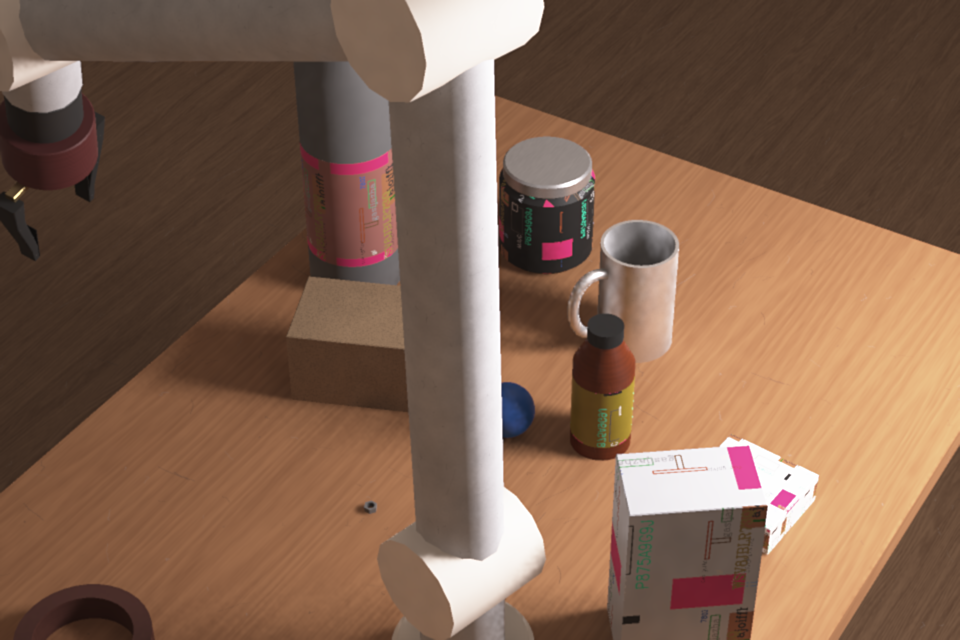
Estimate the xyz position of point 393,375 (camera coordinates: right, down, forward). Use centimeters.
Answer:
(-7.4, 4.7, 160.7)

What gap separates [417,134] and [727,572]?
0.455m

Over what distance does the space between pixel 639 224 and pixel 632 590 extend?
415 millimetres

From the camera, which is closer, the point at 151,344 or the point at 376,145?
the point at 376,145

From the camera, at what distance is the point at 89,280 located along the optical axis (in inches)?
114.78

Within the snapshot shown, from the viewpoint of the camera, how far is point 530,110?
199.2 cm

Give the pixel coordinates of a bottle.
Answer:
(602,391)

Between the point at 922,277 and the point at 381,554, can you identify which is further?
the point at 922,277

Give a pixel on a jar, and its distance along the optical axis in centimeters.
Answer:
(546, 205), 172.1 centimeters

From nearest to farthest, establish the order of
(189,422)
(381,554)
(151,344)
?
1. (381,554)
2. (189,422)
3. (151,344)

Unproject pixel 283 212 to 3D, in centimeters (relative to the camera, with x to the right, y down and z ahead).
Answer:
(-31.8, -17.4, 304.7)

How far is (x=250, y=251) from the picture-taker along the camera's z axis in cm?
296.9

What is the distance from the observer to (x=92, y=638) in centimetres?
144.1

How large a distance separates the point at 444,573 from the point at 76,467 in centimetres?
44.0

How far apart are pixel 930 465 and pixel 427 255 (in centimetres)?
63.0

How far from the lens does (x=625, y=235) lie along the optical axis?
5.476 feet

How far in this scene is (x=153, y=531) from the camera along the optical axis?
1526mm

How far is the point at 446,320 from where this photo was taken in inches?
45.60

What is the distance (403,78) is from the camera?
3.391 feet
